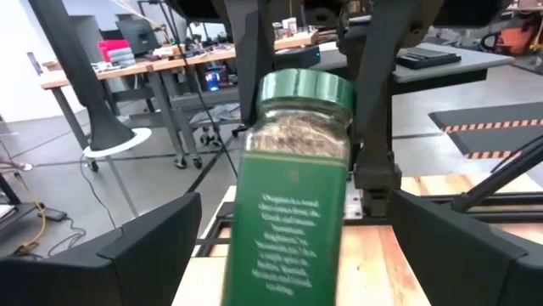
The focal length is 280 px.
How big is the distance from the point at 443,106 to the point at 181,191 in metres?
2.782

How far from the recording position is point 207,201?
7.055ft

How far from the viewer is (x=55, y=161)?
3.378m

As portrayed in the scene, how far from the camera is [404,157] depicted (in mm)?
2166

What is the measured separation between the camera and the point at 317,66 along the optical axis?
0.940 meters

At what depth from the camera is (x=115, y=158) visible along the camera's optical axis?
3.287 meters

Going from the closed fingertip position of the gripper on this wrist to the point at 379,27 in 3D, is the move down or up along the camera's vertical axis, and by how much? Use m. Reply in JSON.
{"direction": "up", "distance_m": 0.073}

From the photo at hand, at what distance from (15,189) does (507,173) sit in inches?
148.88

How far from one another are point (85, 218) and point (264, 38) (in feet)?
8.668

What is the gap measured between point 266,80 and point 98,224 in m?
2.454

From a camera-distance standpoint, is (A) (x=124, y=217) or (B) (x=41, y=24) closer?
(B) (x=41, y=24)

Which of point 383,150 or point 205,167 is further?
point 205,167

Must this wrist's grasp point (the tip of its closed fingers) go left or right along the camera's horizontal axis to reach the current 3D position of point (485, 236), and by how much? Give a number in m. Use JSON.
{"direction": "right", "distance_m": 0.042}

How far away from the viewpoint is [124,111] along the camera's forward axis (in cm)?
368.5

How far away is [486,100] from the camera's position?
9.396ft

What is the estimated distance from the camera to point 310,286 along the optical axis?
8.8 cm

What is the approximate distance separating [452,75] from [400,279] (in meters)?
0.758

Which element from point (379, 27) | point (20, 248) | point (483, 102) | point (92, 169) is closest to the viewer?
point (379, 27)

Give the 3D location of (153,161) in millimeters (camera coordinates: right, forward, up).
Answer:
(-1321, 3006, -65)

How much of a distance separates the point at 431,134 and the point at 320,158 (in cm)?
270.6

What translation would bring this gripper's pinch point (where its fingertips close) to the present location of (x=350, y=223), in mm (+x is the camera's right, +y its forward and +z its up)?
(161, 502, -132)

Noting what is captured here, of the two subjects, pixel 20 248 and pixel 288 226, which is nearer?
pixel 288 226

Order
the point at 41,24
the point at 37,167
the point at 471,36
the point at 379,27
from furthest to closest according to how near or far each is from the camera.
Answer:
the point at 471,36
the point at 37,167
the point at 41,24
the point at 379,27

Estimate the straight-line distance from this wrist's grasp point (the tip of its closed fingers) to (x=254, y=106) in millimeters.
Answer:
48

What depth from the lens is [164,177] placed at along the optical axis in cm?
262.1

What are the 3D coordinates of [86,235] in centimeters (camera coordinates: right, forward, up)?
(-137.3, 199.4, -58.4)

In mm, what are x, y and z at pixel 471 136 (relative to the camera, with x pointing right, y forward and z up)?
(1632, 2251, 162)
